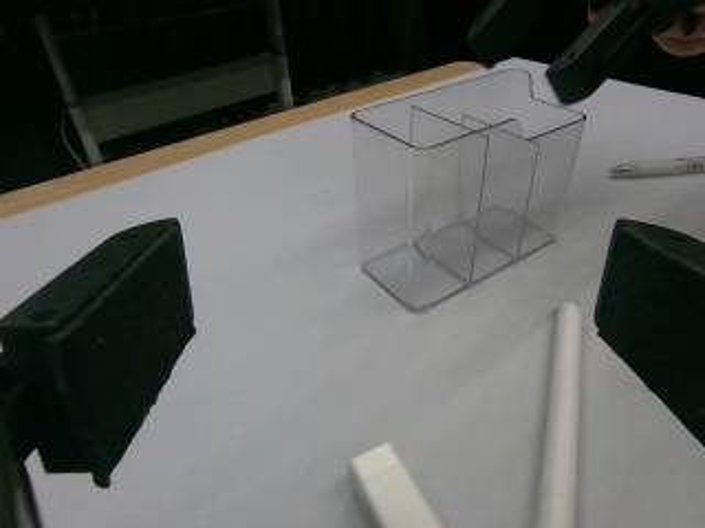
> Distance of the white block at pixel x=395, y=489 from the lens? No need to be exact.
18 centimeters.
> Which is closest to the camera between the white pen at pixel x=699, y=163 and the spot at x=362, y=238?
The spot at x=362, y=238.
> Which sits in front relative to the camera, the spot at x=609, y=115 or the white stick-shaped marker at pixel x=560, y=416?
The white stick-shaped marker at pixel x=560, y=416.
